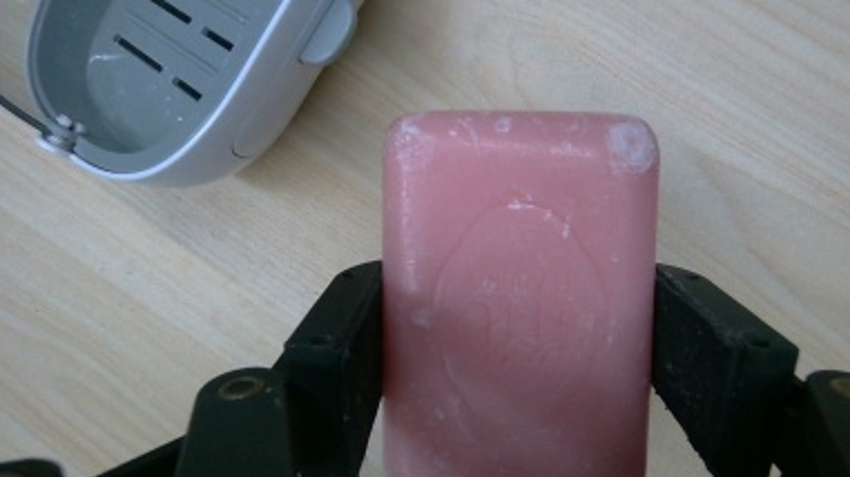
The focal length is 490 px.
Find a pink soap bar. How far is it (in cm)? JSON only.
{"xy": [520, 190], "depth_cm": 8.3}
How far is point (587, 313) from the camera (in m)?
0.085
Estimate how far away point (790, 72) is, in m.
0.156
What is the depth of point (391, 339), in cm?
8.8
